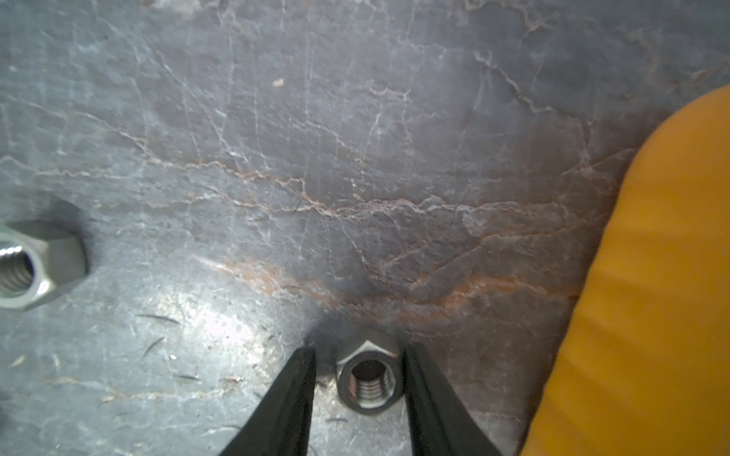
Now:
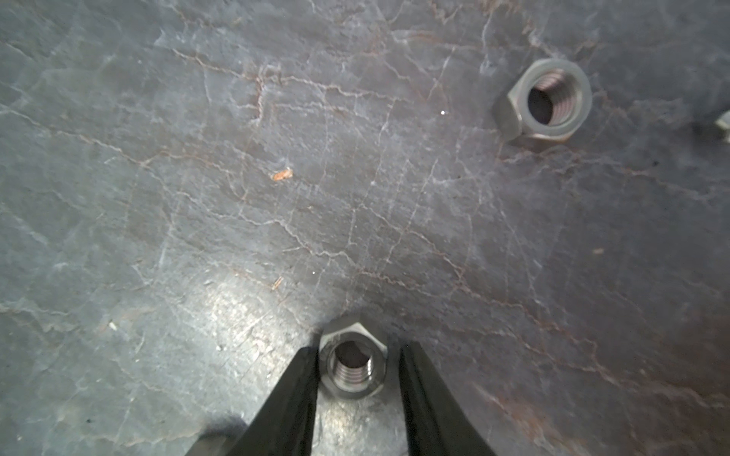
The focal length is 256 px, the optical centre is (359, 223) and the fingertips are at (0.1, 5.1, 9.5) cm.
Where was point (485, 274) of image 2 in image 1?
[170, 139]
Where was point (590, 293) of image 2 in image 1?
[282, 129]
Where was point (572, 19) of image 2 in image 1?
out of view
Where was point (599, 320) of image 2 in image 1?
[299, 155]
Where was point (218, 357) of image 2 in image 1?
out of view
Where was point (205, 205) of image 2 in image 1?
out of view
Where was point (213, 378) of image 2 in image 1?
out of view
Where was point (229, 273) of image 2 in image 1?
out of view
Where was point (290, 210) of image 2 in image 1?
out of view
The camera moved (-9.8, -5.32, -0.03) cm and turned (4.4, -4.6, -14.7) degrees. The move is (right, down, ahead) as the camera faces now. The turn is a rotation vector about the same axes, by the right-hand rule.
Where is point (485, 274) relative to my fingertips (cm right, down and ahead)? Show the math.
In image 1: (170, 139)
Lens distortion: small
Without the rotation = (170, 139) rotated by (-4.4, 4.6, 14.7) degrees = (227, 125)
Disparity in x = 227 - 485 = -258 px
Pixels from centre = 227 - 359 = -132 px
Depth = (focal length · move right - pixels from centre · move ahead) / disparity = (256 · (-9.8) - (-132) · (-0.03)) / (-258) = (-2508.8 - 3.96) / (-258) = -2512.76 / (-258) = 9.7 cm
Right of the camera = (x - centre x) · depth / focal length = (485 - 359) · 9.7 / 256 = 4.8 cm
Down from the camera = (y - centre y) · depth / focal length = (274 - 223) · 9.7 / 256 = 1.9 cm
From the fingertips = (right, down, depth) - fingertips = (4.8, 1.9, 9.7) - (0.1, 5.1, 9.5) = (4.7, -3.2, 0.2) cm
Would closing now pinch that exact spot? no
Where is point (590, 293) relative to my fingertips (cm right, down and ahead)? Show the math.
In image 1: (282, 129)
Lens distortion: small
Without the rotation = (282, 129) rotated by (-4.4, 4.6, 14.7) degrees = (328, 139)
Disparity in x = 328 - 590 = -262 px
Pixels from centre = 328 - 359 = -31 px
Depth = (focal length · move right - pixels from centre · move ahead) / disparity = (256 · (-9.8) - (-31) · (-0.03)) / (-262) = (-2508.8 - 0.93) / (-262) = -2509.73 / (-262) = 9.6 cm
Right of the camera ≈ 8.7 cm
Down from the camera ≈ 2.4 cm
From the fingertips = (right, down, depth) - fingertips = (8.7, 2.4, 9.6) - (0.1, 5.1, 9.5) = (8.6, -2.7, 0.1) cm
Would closing now pinch that exact spot? no
